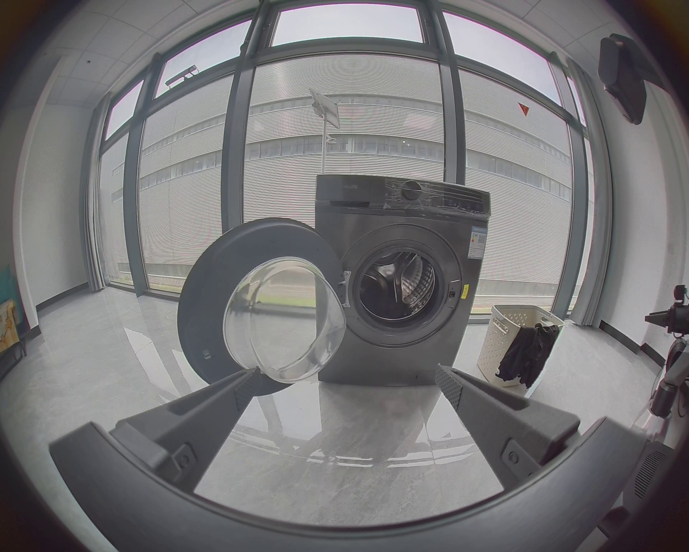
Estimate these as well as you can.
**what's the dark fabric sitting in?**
the light-coloured plastic basket

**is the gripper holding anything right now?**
No, there's nothing between its fingers.

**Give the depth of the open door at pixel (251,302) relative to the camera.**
35.1 centimetres

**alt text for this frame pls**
Fisheye gripper view of a front-load washer by tall windows

